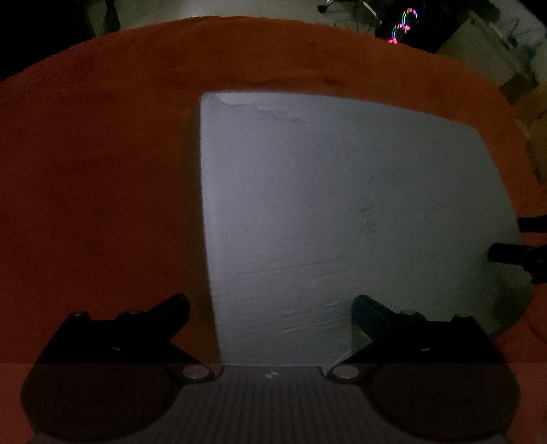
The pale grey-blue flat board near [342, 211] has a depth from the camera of 140 mm.
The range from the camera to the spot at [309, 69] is 308 mm.
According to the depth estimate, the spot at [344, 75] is 316 mm from the camera.
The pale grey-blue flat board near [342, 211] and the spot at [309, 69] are 284 mm apart.
